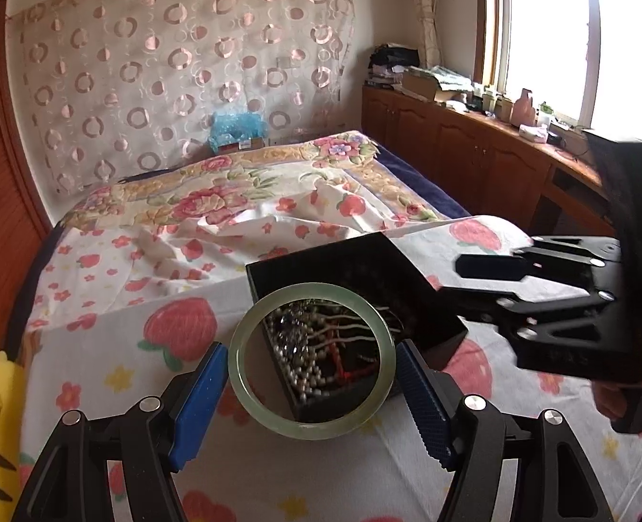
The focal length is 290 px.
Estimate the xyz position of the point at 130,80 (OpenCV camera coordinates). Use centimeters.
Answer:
(-114.4, -111.6, 125.4)

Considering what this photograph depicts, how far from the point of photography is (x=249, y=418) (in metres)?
0.189

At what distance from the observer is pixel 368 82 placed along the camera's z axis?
1928 millimetres

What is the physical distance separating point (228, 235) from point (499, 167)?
4.153 feet

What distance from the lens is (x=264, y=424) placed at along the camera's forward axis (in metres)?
0.102

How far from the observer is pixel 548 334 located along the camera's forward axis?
98mm

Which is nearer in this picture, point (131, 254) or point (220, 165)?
point (131, 254)

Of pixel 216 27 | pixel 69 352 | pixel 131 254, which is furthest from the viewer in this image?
pixel 216 27

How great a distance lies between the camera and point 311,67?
169.6 centimetres

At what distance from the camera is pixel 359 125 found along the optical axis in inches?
84.73

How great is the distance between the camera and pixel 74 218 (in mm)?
829

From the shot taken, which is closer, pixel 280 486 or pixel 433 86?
pixel 280 486

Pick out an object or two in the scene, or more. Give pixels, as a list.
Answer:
- black jewelry box [433, 308]
- pale green jade bangle [242, 375]

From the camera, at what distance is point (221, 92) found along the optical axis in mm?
1613

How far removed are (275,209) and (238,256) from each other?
23.1cm

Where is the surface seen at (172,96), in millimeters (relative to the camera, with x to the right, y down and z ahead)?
(-919, -1044, 1460)

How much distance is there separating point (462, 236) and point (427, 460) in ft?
0.951

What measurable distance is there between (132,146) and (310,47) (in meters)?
1.348
